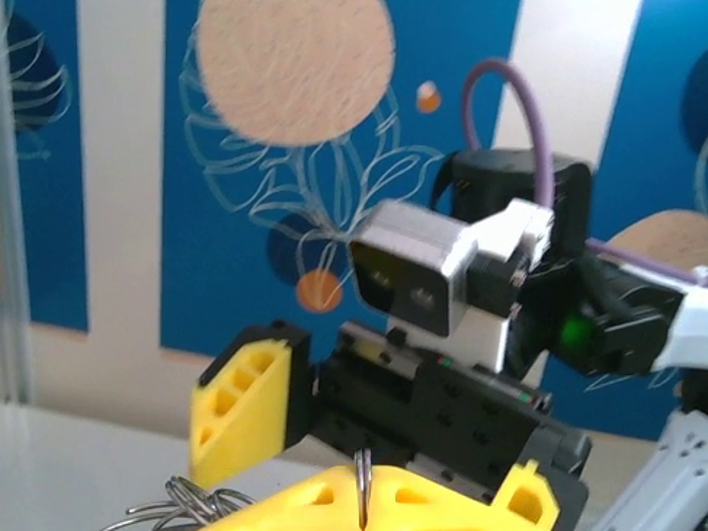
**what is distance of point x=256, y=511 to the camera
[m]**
Roughly 0.075m.

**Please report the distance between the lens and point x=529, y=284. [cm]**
28.8cm from the camera.

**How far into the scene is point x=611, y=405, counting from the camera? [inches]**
The camera is 29.6in from point x=611, y=405.

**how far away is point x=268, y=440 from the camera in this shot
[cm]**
Its depth is about 24.4cm.

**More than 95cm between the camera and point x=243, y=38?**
nope

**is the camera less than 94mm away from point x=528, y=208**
nope

